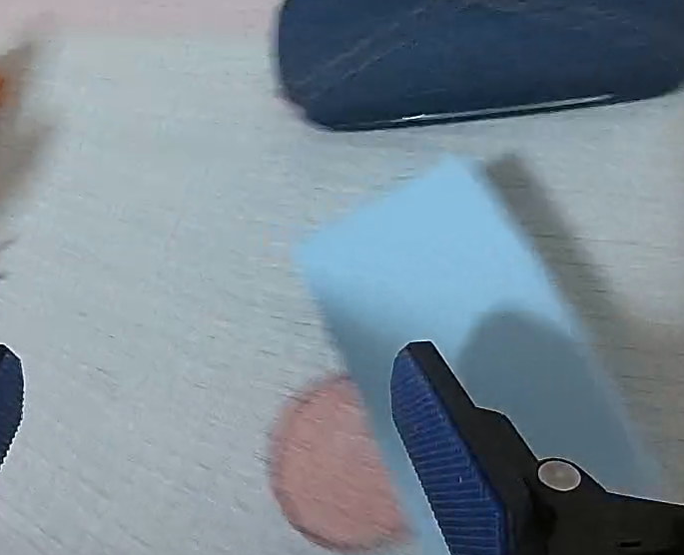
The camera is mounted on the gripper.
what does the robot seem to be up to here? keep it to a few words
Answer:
reaching for a light blue object
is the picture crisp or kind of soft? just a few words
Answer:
a bit soft and blurry
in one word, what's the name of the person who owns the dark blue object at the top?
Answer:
unknown
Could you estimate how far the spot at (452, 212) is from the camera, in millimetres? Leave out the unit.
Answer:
167
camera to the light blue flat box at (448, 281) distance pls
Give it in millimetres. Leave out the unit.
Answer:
160
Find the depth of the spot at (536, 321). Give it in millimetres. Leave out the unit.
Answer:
150
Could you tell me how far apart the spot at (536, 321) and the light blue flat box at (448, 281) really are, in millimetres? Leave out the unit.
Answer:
26
